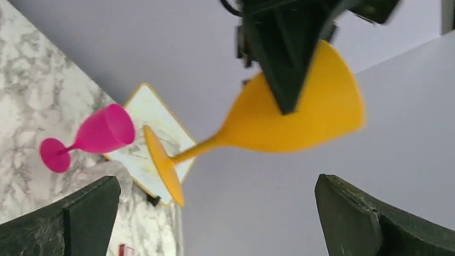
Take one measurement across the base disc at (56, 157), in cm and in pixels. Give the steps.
Physical size ≈ 7.2 cm
Endpoints: (46, 138), (63, 171)
Apparent size = sqrt((63 - 46)^2 + (171 - 138)^2) = 37 px
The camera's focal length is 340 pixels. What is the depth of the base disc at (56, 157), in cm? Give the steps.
Depth = focal length * physical size / apparent size = 340 * 7.2 / 37 = 66.2 cm
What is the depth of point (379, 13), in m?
0.314
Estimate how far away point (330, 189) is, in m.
0.131
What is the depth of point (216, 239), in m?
0.965
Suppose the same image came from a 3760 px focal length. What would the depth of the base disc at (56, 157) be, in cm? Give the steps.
Depth = focal length * physical size / apparent size = 3760 * 7.2 / 37 = 731.7 cm
